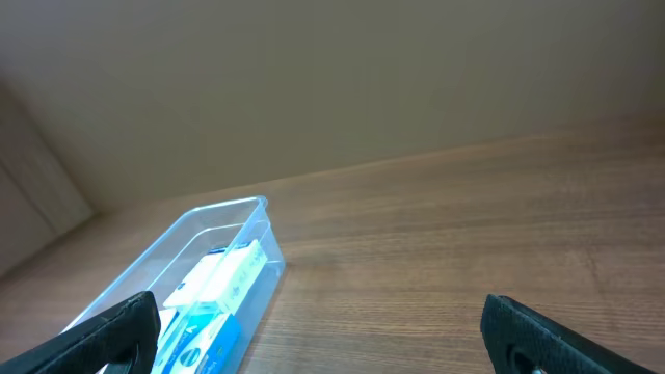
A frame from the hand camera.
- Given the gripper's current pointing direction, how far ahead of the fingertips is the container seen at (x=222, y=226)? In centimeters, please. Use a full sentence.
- Depth-wise, along the approach, the container seen at (x=222, y=226) lies in front of the fingers by 31.3 cm.
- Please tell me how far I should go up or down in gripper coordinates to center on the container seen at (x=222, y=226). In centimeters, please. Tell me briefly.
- You'd move 16.5 cm down.
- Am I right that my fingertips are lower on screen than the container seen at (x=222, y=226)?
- Yes.
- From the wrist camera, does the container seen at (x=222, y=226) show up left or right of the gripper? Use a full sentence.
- Relative to the gripper, the container seen at (x=222, y=226) is on the left.
